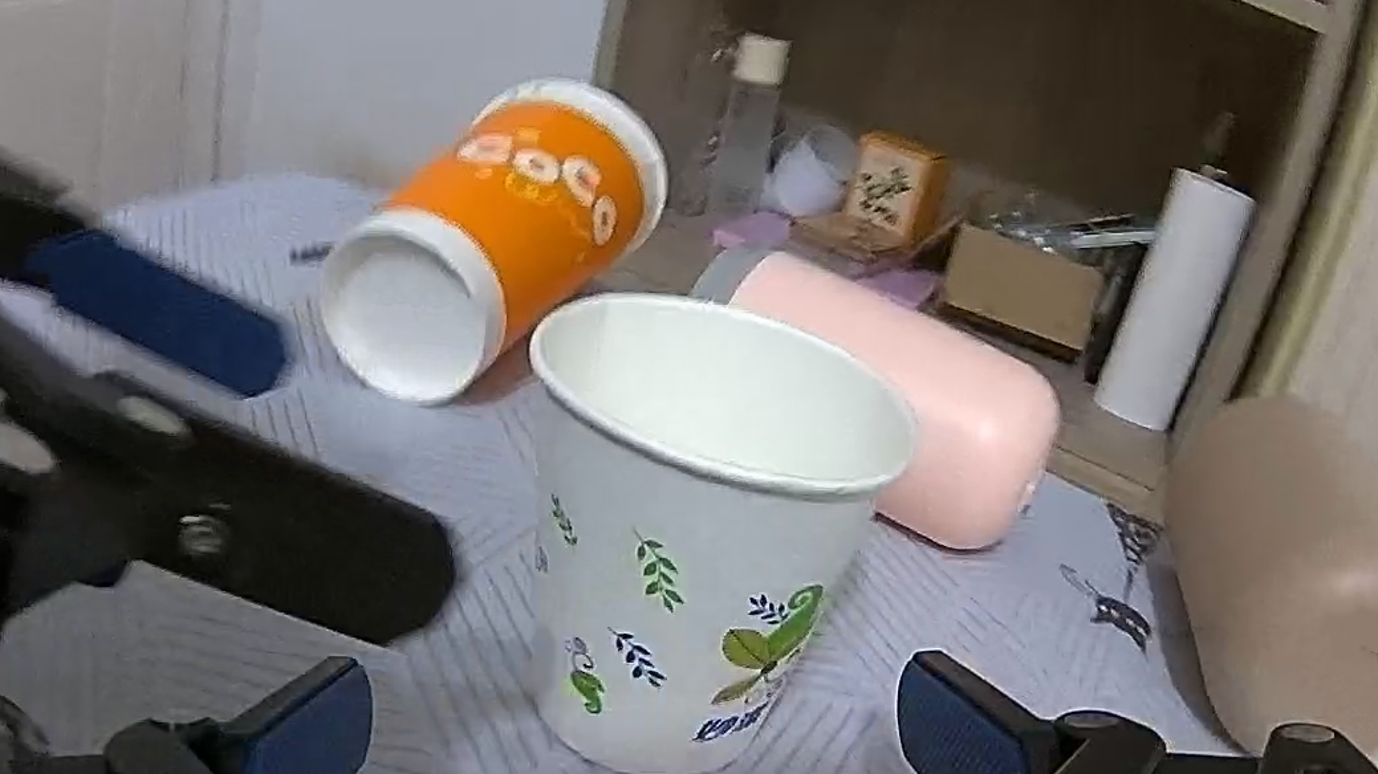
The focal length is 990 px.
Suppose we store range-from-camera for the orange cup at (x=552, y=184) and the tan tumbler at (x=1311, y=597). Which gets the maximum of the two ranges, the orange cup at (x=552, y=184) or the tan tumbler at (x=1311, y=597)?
the orange cup
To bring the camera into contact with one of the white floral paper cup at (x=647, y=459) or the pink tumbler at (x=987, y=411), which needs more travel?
the pink tumbler
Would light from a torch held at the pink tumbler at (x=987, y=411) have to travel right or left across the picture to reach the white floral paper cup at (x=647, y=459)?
left
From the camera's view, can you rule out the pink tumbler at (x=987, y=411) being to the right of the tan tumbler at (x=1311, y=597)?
yes
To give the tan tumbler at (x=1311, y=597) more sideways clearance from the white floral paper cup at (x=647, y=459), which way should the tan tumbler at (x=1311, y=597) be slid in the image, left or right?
right
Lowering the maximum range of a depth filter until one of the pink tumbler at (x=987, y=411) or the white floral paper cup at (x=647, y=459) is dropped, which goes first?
the pink tumbler
